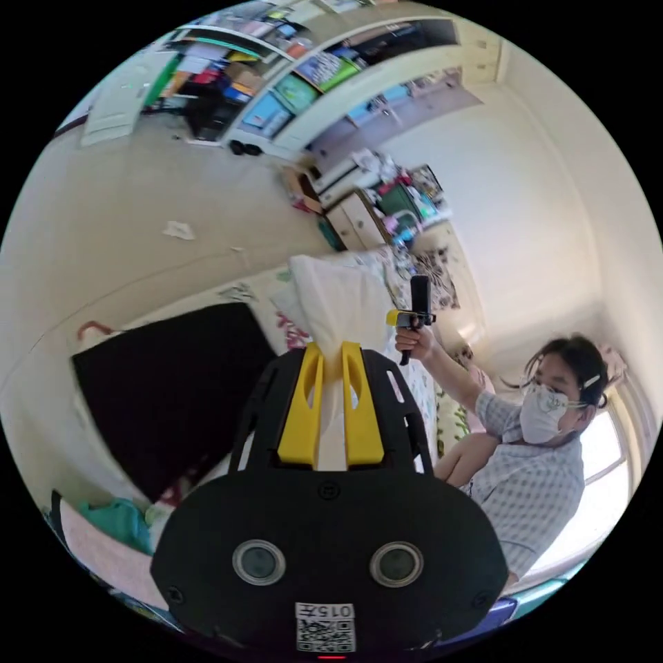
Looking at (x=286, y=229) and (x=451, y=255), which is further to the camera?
(x=451, y=255)

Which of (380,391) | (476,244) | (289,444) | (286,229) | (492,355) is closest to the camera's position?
(289,444)

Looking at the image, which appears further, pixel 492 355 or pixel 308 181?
pixel 492 355

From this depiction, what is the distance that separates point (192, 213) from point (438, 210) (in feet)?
6.951

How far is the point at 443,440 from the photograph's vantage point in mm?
1253

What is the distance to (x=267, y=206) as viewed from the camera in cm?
124.6

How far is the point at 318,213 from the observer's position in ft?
5.368

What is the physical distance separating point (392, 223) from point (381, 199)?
29.5 cm

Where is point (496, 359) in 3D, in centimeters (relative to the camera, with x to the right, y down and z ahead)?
(213.3, 29.2, 200.7)

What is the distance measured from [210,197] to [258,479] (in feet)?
4.786

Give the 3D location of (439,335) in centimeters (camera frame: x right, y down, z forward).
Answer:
(127.2, -1.6, 215.5)

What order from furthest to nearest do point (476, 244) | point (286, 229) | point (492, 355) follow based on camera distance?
point (492, 355)
point (476, 244)
point (286, 229)

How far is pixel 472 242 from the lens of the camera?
64.63 inches

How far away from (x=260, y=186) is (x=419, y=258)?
158.1 cm

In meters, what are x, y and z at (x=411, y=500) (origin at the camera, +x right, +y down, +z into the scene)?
(0.022, 0.047, 0.041)

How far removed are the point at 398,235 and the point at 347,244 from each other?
50.0 cm

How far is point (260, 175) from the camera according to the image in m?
1.264

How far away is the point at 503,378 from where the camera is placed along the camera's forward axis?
6.489 feet

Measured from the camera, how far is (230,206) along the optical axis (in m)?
0.982

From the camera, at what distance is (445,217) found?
162.4 centimetres

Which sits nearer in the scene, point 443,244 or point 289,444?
point 289,444

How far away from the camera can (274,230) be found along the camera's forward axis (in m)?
1.239

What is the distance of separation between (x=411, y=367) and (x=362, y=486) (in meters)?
1.164
